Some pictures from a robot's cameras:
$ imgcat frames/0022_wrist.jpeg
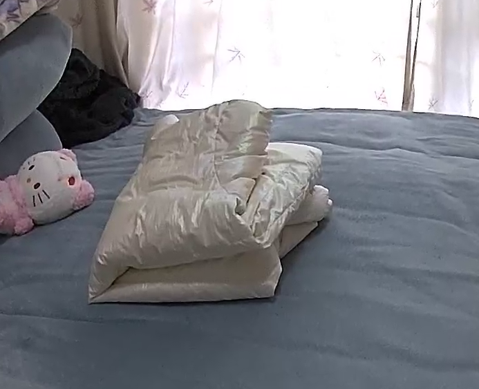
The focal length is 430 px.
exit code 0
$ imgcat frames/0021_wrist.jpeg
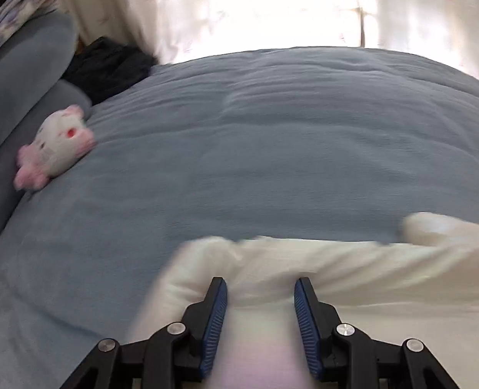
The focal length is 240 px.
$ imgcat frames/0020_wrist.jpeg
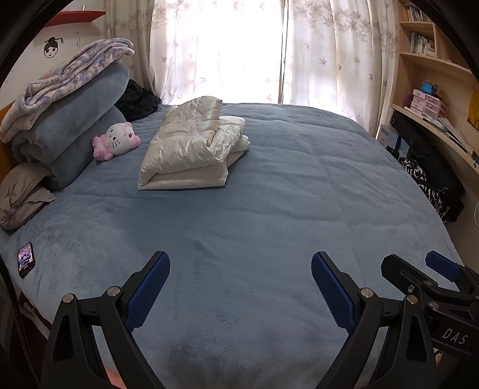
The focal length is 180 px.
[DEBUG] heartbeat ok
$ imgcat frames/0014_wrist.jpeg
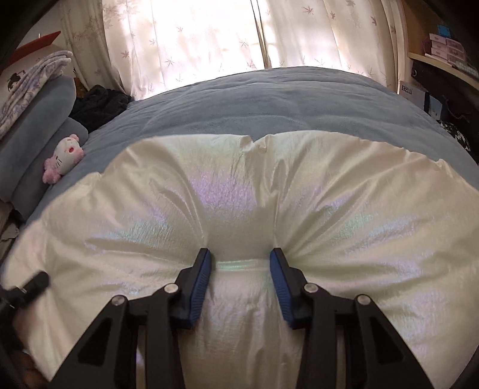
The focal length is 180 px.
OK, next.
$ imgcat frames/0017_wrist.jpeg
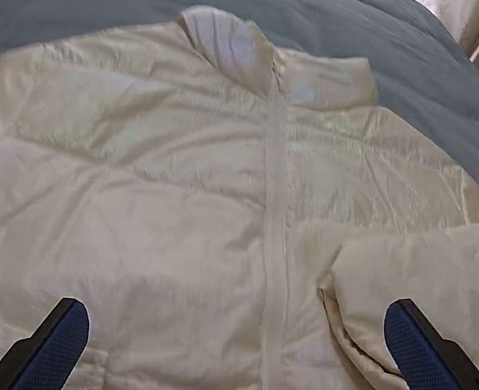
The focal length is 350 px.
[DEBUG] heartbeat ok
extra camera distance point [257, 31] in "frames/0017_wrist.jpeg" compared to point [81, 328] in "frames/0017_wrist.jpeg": 22.9 centimetres
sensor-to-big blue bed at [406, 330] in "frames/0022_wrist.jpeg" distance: 43.6 centimetres
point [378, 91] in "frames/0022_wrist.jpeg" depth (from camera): 138.2 centimetres
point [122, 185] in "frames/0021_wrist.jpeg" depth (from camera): 29.6 centimetres
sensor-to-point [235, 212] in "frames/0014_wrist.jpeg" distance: 12.6 centimetres
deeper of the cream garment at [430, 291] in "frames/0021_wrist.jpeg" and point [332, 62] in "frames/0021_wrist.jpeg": point [332, 62] in "frames/0021_wrist.jpeg"
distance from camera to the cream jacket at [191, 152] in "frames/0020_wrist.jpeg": 41.6 centimetres
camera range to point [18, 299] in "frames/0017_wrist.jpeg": 15.5 centimetres
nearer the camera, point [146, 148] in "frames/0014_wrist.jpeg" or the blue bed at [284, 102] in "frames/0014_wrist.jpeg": point [146, 148] in "frames/0014_wrist.jpeg"
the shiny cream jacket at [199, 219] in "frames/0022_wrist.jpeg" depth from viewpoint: 48.9 centimetres
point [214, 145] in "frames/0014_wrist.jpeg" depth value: 15.4 centimetres
